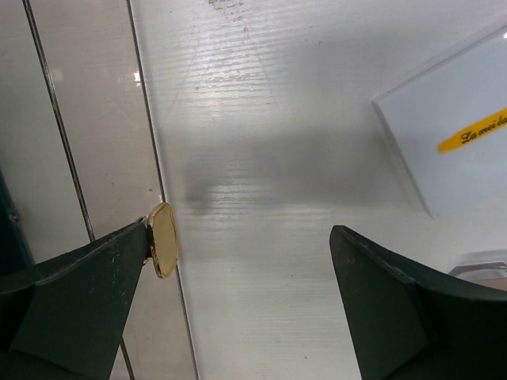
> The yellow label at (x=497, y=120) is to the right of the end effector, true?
yes
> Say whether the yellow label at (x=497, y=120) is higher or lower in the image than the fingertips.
higher
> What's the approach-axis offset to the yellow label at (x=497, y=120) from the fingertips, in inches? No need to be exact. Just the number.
2
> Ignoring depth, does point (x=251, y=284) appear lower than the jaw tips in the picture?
yes
